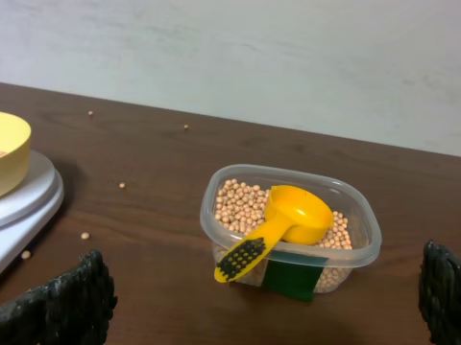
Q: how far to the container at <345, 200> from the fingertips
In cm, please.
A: I'd put it at 25 cm.
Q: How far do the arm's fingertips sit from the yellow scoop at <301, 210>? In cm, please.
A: About 21 cm from the yellow scoop at <301, 210>.
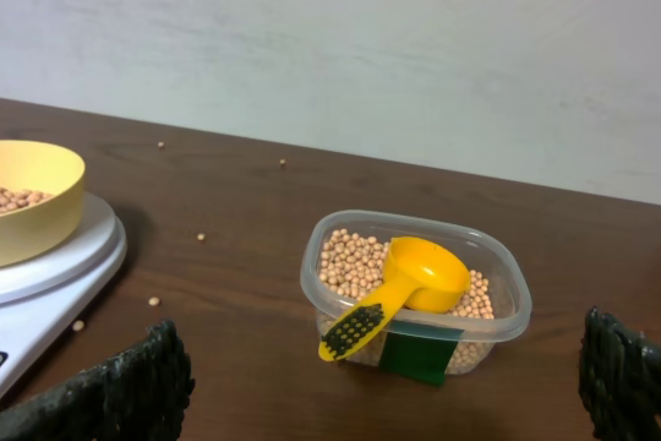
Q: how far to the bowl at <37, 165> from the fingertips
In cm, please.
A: I'd put it at 35 cm.
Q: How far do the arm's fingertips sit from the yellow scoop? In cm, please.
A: About 17 cm from the yellow scoop.
